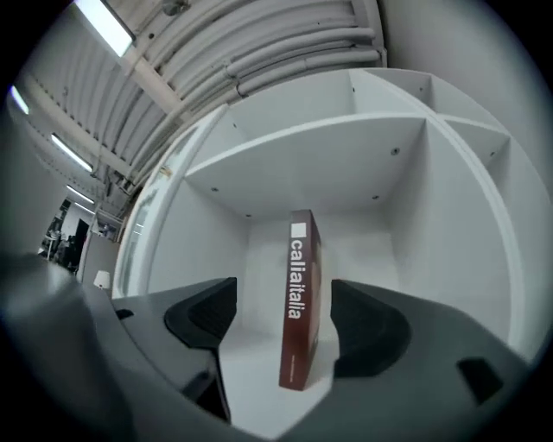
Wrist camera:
* **farther of the dark red book at pixel (300, 302) and the spot at pixel (240, 262):** spot at pixel (240, 262)
* **farther object (the spot at pixel (279, 133) | the spot at pixel (248, 224)):** spot at pixel (248, 224)
* **the spot at pixel (326, 275) depth estimate (mm):** 264
* **the spot at pixel (321, 230) camera distance (mm):** 304
* **the spot at pixel (259, 224) observed depth (mm):** 376
* **distance between the spot at pixel (240, 262) and the dark red book at pixel (300, 302) (mm):** 234
* **camera depth of the spot at pixel (283, 116) (mm):** 362
